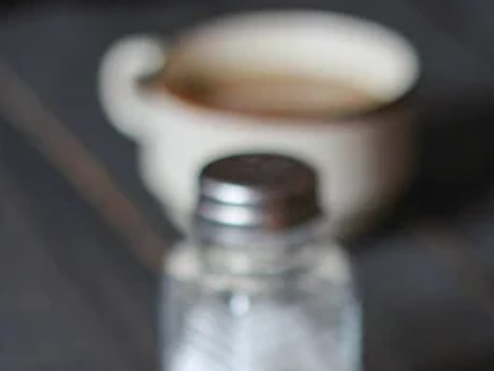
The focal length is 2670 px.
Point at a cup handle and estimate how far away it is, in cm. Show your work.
Location: (128, 81)
Opposite edges: (118, 130), (137, 36)
Apparent size = sqrt((137 - 118)^2 + (130 - 36)^2) = 96 px
Real size: about 2.9 cm
Distance from the camera = focal length * real size / apparent size = 2670 * 2.9 / 96 = 80.7 cm
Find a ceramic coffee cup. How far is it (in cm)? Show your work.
Location: (261, 113)
Opposite edges: (100, 90), (410, 113)
Apparent size = sqrt((410 - 100)^2 + (113 - 90)^2) = 311 px
Real size: about 9.5 cm
Distance from the camera = focal length * real size / apparent size = 2670 * 9.5 / 311 = 81.6 cm
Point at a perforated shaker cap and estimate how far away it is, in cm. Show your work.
Location: (255, 195)
Opposite edges: (197, 205), (317, 184)
Apparent size = sqrt((317 - 197)^2 + (205 - 184)^2) = 122 px
Real size: about 3.1 cm
Distance from the camera = focal length * real size / apparent size = 2670 * 3.1 / 122 = 67.8 cm
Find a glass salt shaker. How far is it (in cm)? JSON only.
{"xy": [259, 338], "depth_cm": 70.0}
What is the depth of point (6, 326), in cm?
79.4
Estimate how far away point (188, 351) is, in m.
0.713
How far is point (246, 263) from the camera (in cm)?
69.8
